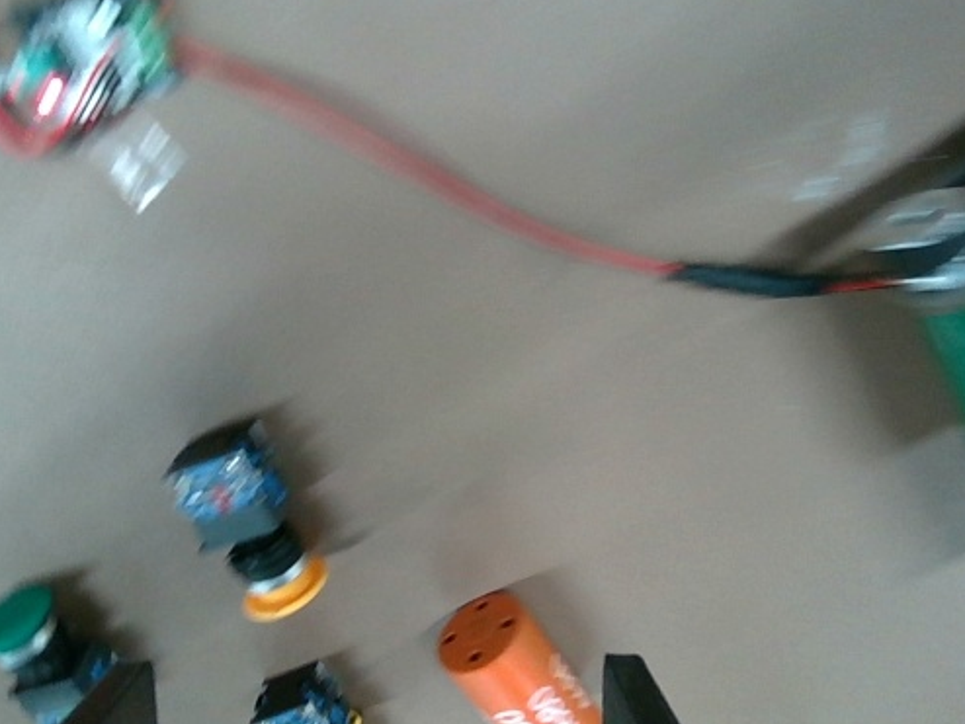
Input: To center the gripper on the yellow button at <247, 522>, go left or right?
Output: Left
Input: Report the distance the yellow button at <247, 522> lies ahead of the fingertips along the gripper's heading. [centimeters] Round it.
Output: Approx. 14 centimeters
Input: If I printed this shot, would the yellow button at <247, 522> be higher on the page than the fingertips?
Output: Yes
